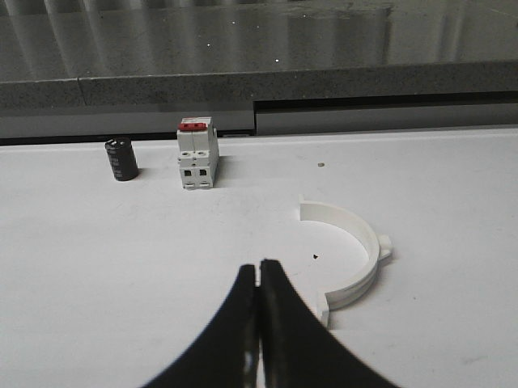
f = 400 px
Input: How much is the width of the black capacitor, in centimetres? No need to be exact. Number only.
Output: 3
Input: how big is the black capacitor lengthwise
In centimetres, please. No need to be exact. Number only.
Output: 5
